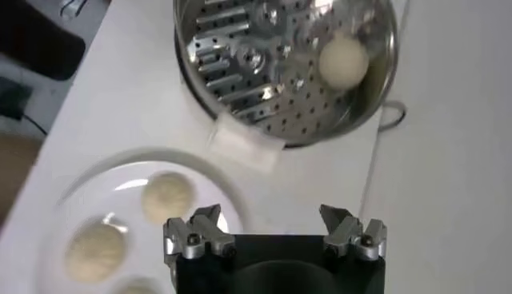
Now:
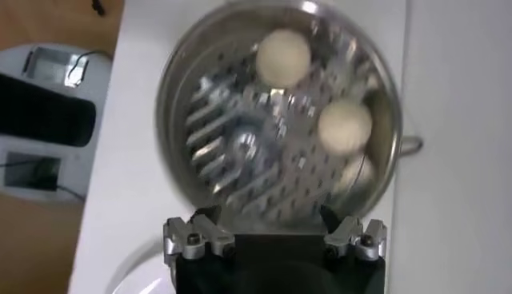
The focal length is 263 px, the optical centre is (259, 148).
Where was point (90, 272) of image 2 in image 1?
[54, 170]
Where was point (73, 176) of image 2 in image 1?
[42, 109]
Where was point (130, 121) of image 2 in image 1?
[132, 31]
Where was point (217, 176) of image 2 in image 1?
[217, 76]
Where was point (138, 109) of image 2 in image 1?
[142, 23]
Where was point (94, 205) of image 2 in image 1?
[74, 103]
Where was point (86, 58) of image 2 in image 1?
out of view
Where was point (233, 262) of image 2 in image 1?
on the gripper
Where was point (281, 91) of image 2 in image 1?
[291, 18]
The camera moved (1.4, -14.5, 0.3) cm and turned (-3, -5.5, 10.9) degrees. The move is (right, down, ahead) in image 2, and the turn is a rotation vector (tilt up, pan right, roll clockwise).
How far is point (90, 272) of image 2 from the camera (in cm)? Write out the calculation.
In image 1: (54, 170)
Lens distortion: small
Without the rotation = (54, 170) rotated by (3, 5.5, -10.9) degrees = (99, 189)
Shift in y = 189 - 272 = -83 px
Pixels from centre = 189 - 148 = 41 px
Depth = (focal length * move down - pixels from centre * move ahead) / shift = (263 * (-14.5) - 41 * 0.3) / (-83) = (-3813.5 - 12.3) / (-83) = -3825.8 / (-83) = 46.1 cm
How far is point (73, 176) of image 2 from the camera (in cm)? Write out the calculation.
In image 1: (42, 109)
Lens distortion: small
Without the rotation = (42, 109) rotated by (3, 5.5, -10.9) degrees = (76, 135)
Shift in y = 135 - 176 = -41 px
Pixels from centre = 135 - 148 = -13 px
Depth = (focal length * move down - pixels from centre * move ahead) / shift = (263 * (-14.5) - (-13) * 0.3) / (-41) = (-3813.5 - (-3.9)) / (-41) = -3809.6 / (-41) = 92.9 cm
